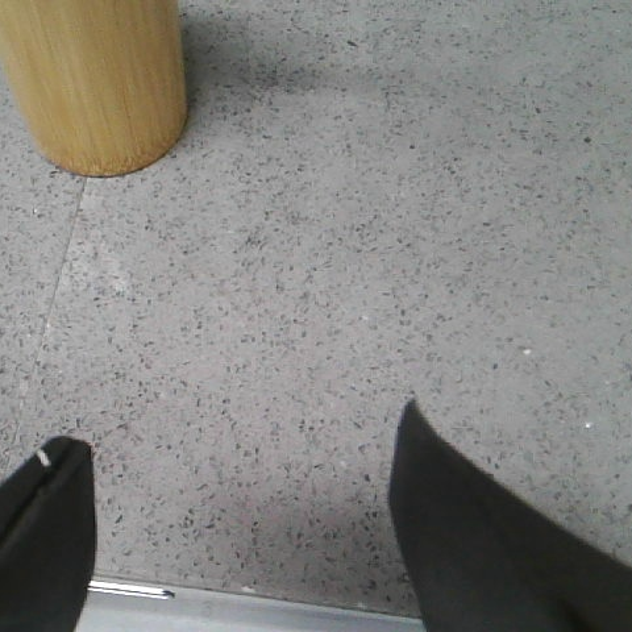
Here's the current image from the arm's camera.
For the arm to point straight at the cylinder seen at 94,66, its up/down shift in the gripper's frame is 6.7 cm up.
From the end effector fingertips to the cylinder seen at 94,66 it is 19.7 cm.
